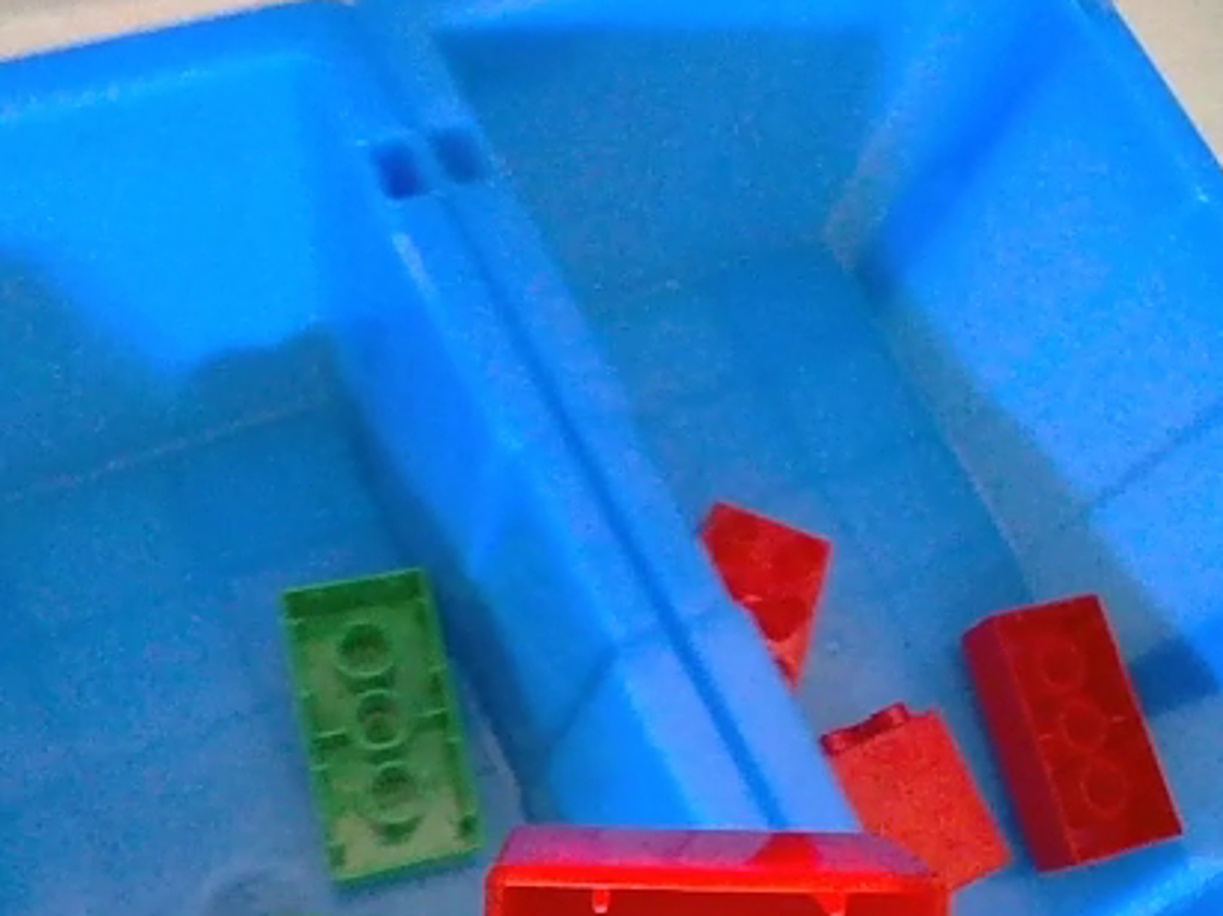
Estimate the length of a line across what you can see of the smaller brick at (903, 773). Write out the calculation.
Physical size ~ 4.2 cm
Edges: (872, 713), (961, 885)
Apparent size = sqrt((961 - 872)**2 + (885 - 713)**2) = 194 px
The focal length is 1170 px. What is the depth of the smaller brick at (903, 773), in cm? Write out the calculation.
Distance = focal length * physical size / apparent size = 1170 * 4.2 / 194 = 25.3 cm
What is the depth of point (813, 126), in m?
0.283
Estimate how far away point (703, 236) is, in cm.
30.6
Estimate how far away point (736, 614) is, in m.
0.177
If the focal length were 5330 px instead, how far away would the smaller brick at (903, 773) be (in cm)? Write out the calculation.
Distance = focal length * physical size / apparent size = 5330 * 4.2 / 194 = 115.4 cm
